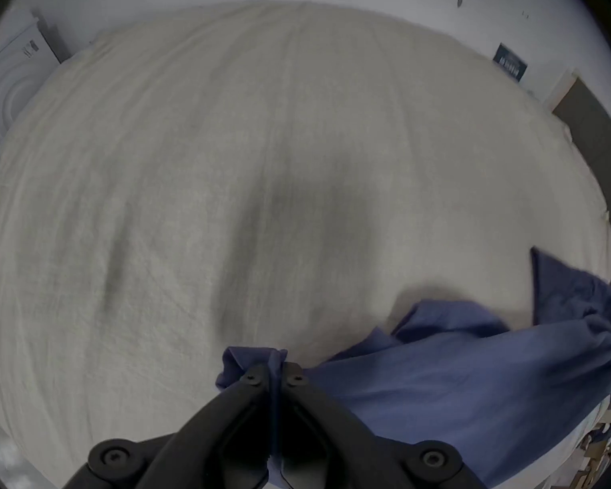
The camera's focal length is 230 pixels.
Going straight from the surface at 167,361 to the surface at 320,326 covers 0.085 m.
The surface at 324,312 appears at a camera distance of 0.112 m.
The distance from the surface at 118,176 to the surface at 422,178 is 0.224 m.
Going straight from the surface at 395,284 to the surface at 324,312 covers 0.044 m.
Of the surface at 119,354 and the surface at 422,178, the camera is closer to the surface at 119,354.
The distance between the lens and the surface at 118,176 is 0.128 m.
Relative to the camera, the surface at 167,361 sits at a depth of 0.094 m.
